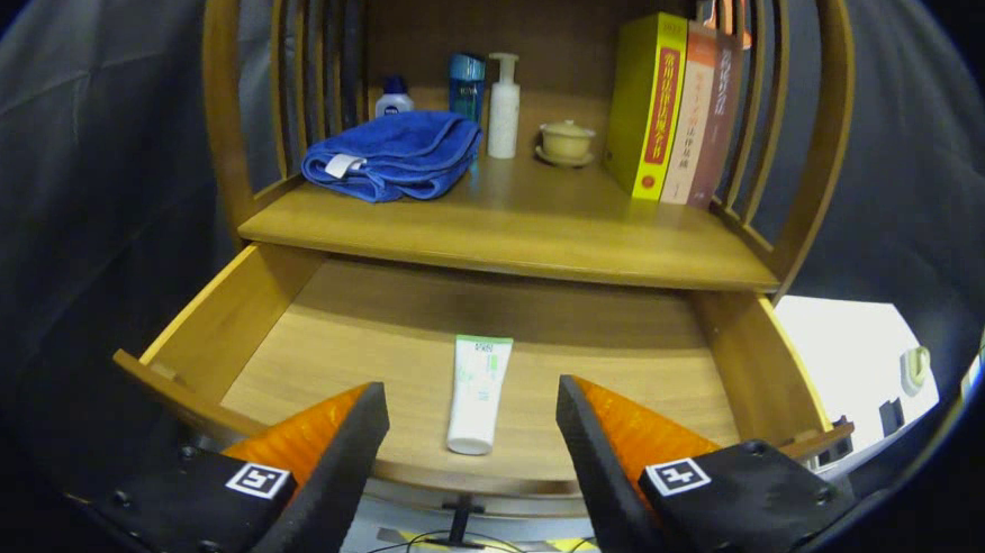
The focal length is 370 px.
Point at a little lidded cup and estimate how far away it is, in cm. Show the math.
Pixel: (567, 142)
Edge pixels: (535, 142), (593, 145)
Size in the image = sqrt((593 - 535)**2 + (145 - 142)**2) = 58 px
Real size ~ 9.4 cm
Depth = focal length * real size / size in the image = 370 * 9.4 / 58 = 60.0 cm
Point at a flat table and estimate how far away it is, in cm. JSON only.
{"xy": [522, 237], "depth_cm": 35.0}
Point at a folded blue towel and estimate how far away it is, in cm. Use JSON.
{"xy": [395, 154], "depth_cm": 41.0}
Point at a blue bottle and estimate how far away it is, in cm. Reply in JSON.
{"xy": [466, 85], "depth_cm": 52.8}
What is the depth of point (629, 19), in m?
0.47
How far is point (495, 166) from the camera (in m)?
0.56
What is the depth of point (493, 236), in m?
0.35
